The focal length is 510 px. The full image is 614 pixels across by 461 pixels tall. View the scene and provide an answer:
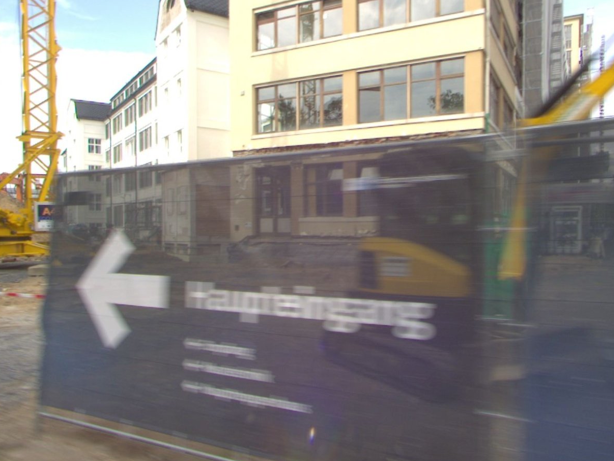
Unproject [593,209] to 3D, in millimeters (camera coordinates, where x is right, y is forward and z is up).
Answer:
(1264, 2196, 88)

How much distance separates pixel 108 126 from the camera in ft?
255

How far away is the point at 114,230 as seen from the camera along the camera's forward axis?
3679 millimetres

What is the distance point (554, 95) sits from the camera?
16.0 ft

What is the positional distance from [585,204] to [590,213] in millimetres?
43

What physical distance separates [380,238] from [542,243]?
80 cm

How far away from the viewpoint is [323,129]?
25.0m

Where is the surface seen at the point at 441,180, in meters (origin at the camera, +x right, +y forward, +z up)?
(0.68, 2.55, 0.24)

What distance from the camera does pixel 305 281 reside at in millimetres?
2892

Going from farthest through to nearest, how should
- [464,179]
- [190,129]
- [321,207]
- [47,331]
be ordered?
1. [190,129]
2. [47,331]
3. [321,207]
4. [464,179]

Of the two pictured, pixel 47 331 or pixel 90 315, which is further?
pixel 47 331

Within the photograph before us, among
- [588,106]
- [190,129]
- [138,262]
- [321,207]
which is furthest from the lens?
[190,129]

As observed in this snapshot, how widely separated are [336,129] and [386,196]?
22.4 m

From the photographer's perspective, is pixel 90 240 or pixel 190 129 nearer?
pixel 90 240

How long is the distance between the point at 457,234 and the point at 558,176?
0.52 metres

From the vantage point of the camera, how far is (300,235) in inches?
116

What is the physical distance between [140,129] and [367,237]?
6388 centimetres

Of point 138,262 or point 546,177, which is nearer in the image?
point 546,177

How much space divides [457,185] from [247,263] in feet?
4.31

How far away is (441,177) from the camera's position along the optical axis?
8.37 ft

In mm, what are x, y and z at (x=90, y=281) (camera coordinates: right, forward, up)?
(-1613, 3855, -364)

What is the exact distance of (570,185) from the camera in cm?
225

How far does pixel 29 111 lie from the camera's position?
61.8 ft
